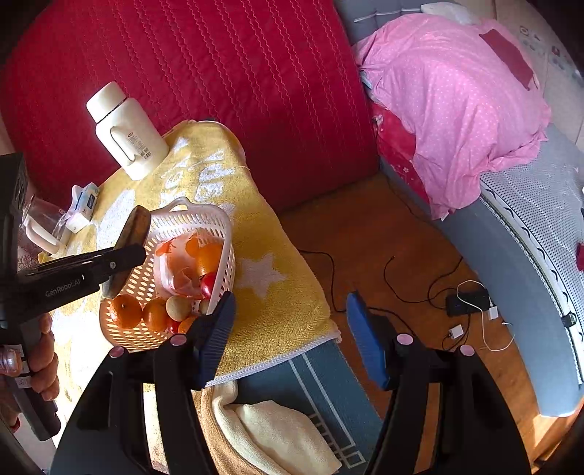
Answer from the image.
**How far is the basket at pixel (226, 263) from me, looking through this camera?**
174 mm or so.

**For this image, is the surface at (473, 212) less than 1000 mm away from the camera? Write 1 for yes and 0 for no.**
1

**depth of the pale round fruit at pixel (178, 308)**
Looks like 195 mm.

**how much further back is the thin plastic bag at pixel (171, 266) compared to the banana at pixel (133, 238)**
The thin plastic bag at pixel (171, 266) is farther by 39 mm.

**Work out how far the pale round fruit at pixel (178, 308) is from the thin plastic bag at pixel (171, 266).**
I'd say 44 mm.

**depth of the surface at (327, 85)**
It's roughly 829 mm from the lens.

